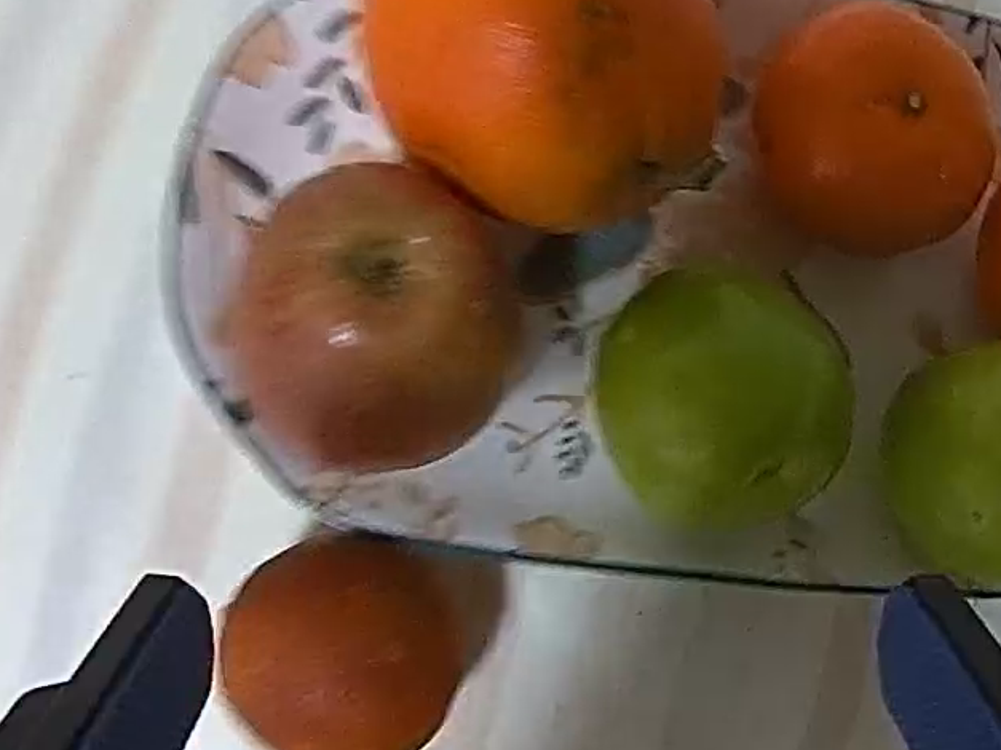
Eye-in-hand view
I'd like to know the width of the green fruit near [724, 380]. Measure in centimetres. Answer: Approximately 5.5cm.
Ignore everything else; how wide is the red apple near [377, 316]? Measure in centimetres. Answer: Approximately 5.8cm.
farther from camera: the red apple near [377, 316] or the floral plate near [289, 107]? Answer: The floral plate.
